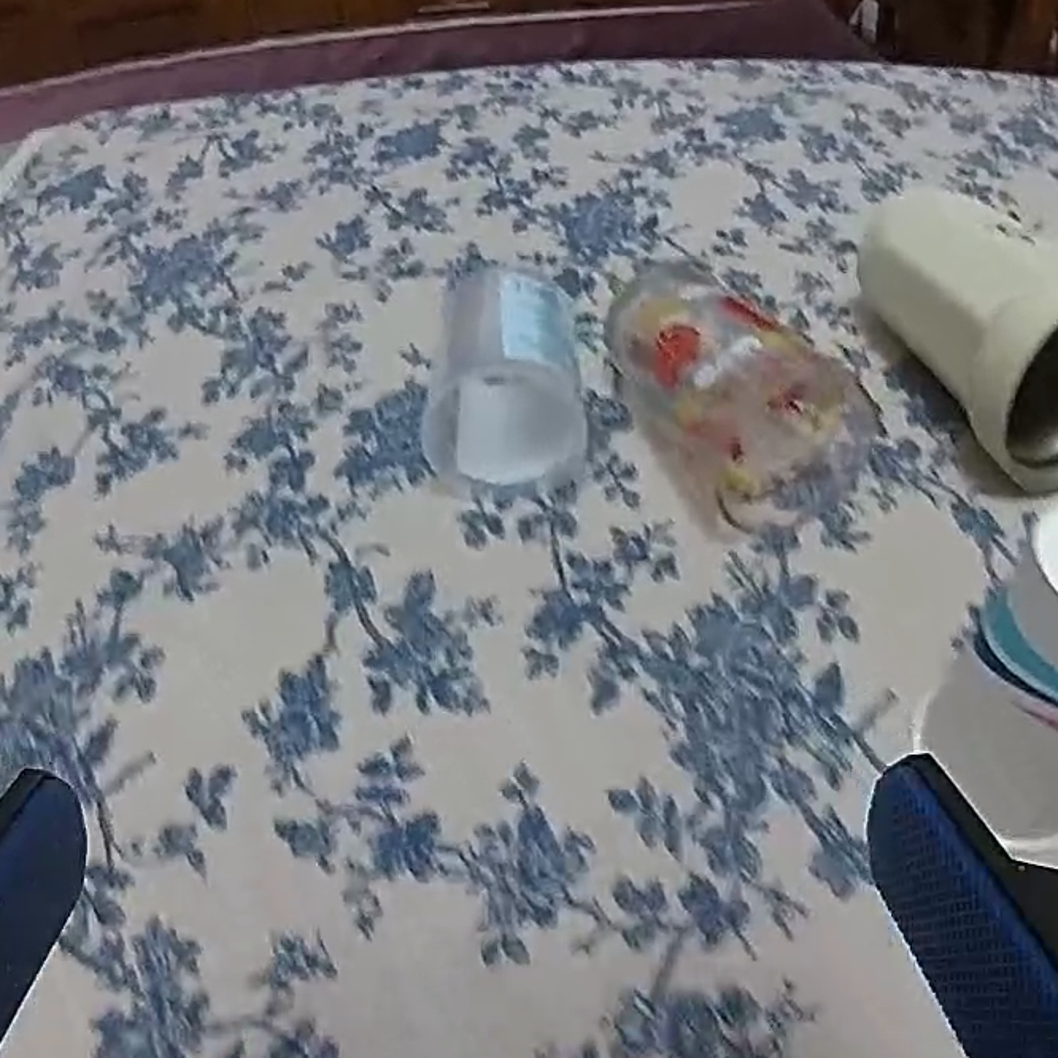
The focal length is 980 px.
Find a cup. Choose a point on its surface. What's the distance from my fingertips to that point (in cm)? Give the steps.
Where the fingertips would meet: pixel (477, 750), depth ≈ 13.1 cm
Cup: pixel (502, 424), depth ≈ 35.7 cm
Ahead = object depth − fingertip depth = 35.7 − 13.1 = 22.6 cm
Right of the fingertips ≈ 0.9 cm
Down from the fingertips ≈ -6.1 cm
Straight-line distance = √(ahead² + right² + down²) = √(22.6² + 0.9² + (-6.1)²) = 23.4 cm
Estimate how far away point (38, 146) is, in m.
0.698
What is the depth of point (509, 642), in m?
0.311
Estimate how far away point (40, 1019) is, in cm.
22.0
